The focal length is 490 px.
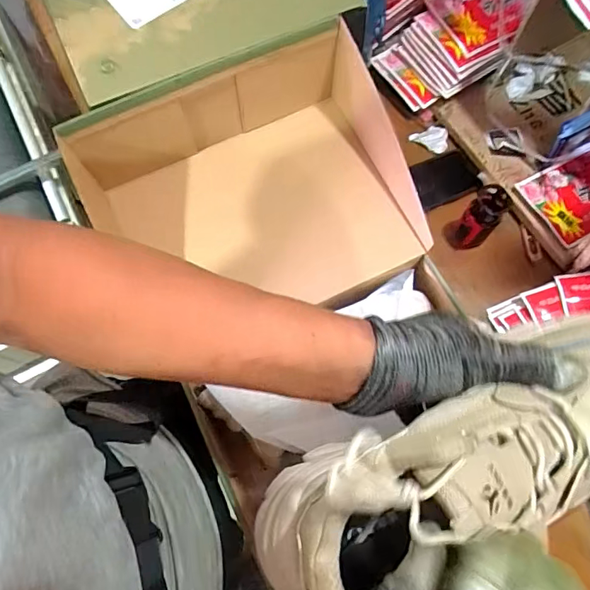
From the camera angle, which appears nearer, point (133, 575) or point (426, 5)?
point (133, 575)

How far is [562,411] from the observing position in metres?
0.29

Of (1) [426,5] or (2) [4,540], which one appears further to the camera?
(1) [426,5]

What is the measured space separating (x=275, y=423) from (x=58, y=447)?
0.28 metres

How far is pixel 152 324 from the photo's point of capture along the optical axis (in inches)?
11.70

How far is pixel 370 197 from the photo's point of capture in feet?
2.02

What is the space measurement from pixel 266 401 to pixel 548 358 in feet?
1.07

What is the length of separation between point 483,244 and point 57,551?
0.65m

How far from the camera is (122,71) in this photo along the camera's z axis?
1.672ft

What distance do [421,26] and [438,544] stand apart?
74.1 cm

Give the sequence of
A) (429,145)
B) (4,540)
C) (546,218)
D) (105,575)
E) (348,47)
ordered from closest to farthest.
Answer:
(4,540) < (105,575) < (348,47) < (546,218) < (429,145)

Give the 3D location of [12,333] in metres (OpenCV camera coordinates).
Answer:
(-0.176, 0.024, 0.302)

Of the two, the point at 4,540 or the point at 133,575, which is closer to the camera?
the point at 4,540

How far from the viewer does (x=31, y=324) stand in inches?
11.59

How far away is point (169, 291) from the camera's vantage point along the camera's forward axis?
0.971 ft

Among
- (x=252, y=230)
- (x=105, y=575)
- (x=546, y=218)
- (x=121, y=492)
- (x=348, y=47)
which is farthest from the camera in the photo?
(x=546, y=218)

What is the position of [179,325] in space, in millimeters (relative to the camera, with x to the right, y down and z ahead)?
(-71, 19, 299)

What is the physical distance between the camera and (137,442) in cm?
39.7

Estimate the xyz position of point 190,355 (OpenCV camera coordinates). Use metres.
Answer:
(-0.065, 0.038, 0.304)

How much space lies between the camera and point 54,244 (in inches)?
11.32

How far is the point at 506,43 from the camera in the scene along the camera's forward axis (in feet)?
2.39

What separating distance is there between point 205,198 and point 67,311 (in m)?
0.35

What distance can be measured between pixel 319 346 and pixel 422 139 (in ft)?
1.90
